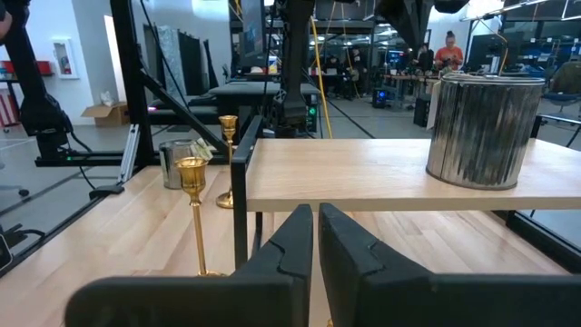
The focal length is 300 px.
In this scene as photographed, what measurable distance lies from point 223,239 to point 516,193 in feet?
1.174

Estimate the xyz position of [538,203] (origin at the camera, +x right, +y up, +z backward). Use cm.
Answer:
(20.7, -3.3, -24.2)

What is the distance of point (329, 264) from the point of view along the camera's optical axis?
0.277ft

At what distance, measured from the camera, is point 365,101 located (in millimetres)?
3771

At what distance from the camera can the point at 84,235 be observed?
0.447 m

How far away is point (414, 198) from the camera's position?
0.778 feet

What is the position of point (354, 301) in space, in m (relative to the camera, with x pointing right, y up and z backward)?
(0.015, -0.030, -0.065)

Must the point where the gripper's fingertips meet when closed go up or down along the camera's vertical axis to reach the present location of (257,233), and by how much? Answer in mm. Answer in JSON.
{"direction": "down", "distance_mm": 86}

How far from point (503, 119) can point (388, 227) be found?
280 mm

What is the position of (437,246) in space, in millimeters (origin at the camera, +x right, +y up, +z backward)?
(216, -119, -426)

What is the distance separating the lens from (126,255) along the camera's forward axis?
0.401 m

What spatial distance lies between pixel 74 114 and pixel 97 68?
0.554 meters

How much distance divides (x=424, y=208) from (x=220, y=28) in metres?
3.269

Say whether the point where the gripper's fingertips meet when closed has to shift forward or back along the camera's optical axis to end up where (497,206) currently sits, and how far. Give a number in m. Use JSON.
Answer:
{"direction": "forward", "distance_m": 0.129}

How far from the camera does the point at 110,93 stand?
3351 millimetres

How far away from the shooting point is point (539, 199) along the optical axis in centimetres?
24.2

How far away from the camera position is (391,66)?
3.626m

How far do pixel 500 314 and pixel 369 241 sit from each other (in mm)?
40

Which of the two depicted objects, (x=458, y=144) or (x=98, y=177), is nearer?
(x=458, y=144)

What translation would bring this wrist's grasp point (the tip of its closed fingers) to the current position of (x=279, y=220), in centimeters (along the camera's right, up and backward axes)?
(-2.6, -7.4, -38.4)

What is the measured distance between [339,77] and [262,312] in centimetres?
386.5

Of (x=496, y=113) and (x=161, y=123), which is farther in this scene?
(x=161, y=123)

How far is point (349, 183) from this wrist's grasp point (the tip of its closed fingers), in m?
0.163

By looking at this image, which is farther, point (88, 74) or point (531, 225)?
point (88, 74)

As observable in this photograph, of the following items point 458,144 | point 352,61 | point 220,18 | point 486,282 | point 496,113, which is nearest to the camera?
point 486,282

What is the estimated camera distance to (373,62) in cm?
362.8

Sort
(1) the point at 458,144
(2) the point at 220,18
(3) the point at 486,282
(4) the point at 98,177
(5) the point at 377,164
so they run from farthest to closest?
(2) the point at 220,18
(4) the point at 98,177
(5) the point at 377,164
(1) the point at 458,144
(3) the point at 486,282
